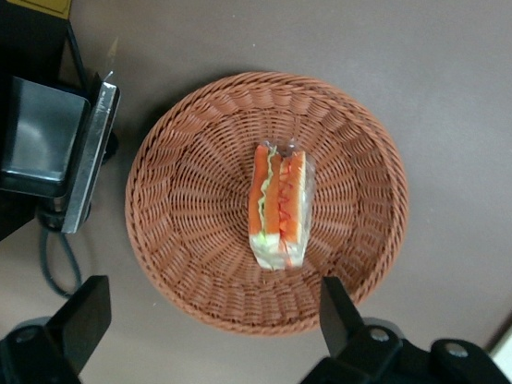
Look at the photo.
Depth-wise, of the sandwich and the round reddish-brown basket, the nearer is the sandwich.
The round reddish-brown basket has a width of 29 cm.
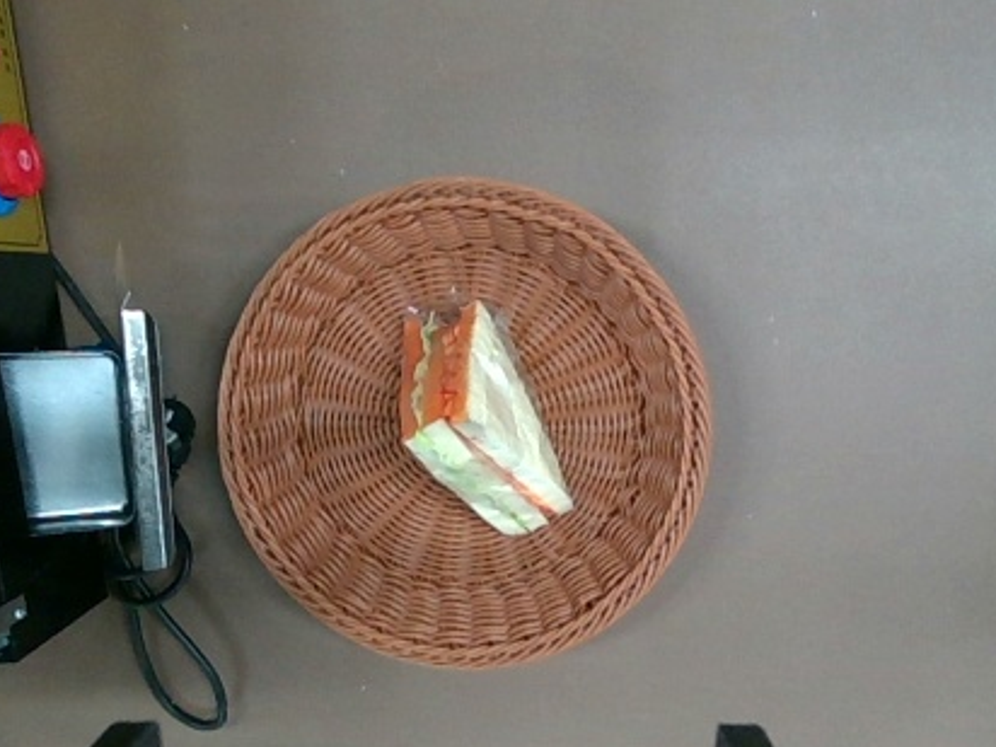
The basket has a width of 29 cm.
